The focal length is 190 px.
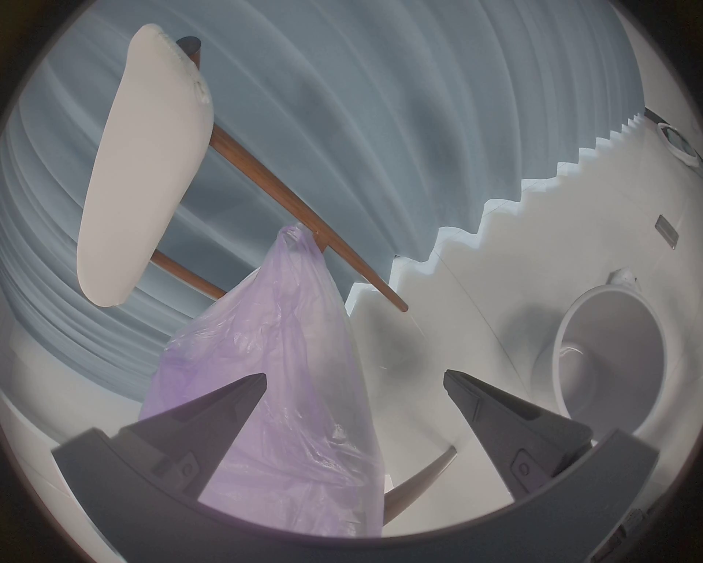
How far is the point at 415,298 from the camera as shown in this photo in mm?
598

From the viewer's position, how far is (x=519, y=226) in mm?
490

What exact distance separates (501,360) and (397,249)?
0.417 metres

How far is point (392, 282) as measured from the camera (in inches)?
26.25

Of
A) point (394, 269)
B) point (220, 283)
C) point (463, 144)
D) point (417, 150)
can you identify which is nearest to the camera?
point (463, 144)

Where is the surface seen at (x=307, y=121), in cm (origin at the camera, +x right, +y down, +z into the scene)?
(-8.5, -31.2, 29.6)

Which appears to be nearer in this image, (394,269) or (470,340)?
(470,340)

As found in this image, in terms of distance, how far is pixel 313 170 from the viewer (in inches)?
14.66

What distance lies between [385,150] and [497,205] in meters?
0.499

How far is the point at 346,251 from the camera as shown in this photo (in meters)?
0.335

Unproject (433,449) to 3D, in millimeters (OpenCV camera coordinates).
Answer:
(197, 399, 337)

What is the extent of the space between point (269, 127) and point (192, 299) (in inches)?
21.51

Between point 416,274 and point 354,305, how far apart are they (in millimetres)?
255

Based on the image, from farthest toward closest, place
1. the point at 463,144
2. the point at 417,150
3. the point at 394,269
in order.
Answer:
the point at 394,269, the point at 417,150, the point at 463,144

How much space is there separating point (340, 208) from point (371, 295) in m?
0.367

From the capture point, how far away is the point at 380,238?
553 mm

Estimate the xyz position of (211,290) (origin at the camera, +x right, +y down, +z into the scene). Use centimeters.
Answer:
(-32.1, 2.1, 37.6)

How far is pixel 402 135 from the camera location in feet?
1.205

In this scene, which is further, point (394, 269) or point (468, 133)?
point (394, 269)

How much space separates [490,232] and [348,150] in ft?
1.762

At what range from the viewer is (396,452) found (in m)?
0.377

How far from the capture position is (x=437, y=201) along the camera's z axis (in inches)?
19.56

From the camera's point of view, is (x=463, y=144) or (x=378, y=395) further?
(x=378, y=395)
